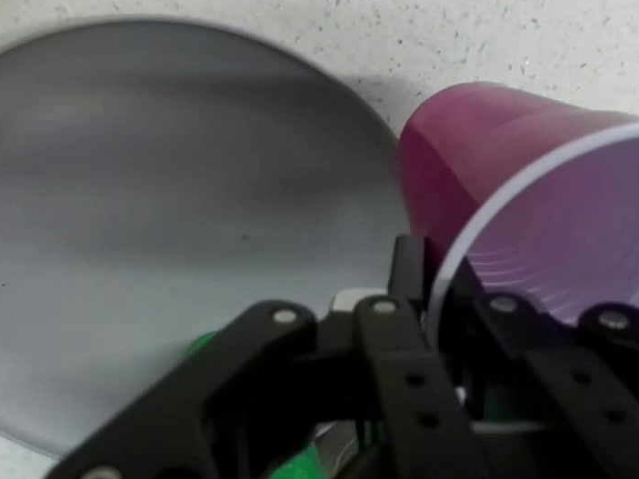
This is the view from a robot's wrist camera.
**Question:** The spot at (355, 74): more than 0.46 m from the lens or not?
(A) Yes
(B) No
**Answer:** B

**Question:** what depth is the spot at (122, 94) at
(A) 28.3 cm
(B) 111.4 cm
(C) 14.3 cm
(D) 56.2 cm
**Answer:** A

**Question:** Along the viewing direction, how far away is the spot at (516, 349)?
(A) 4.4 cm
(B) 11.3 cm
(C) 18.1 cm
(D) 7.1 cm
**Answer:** B

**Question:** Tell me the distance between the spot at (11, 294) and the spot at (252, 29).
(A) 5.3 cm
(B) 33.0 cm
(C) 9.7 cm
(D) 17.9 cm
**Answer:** D

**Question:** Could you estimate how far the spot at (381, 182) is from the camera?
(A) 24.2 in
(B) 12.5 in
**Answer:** B

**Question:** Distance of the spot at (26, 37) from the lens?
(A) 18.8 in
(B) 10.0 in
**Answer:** B

